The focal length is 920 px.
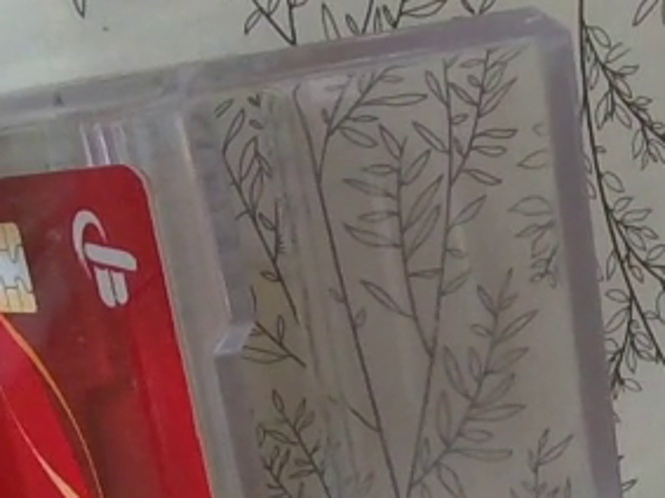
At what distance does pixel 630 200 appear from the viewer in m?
0.150

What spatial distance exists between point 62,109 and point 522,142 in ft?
0.230

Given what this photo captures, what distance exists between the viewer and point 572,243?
14.9 centimetres

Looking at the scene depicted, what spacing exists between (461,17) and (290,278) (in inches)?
1.90

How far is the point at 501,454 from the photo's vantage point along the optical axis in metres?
0.153

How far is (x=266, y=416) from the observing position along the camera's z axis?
14.5 centimetres

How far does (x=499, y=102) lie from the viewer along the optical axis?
5.63 inches

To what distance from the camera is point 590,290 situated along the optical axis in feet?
0.495

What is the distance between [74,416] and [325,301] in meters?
0.048

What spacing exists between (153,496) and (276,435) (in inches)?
1.72

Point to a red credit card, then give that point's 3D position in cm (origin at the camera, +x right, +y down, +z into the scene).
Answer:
(57, 386), at (-3.2, 1.6, 10.8)

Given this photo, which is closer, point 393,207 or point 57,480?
point 57,480

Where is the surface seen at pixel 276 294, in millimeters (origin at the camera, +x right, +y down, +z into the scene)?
(-9, 7, 143)

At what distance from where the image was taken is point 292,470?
14.8 cm

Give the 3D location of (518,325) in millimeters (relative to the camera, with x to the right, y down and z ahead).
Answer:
(30, 12, 150)

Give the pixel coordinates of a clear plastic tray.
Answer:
(410, 268)

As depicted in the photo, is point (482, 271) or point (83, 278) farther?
point (482, 271)

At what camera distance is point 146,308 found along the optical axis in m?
0.096

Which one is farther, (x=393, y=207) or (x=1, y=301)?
(x=393, y=207)
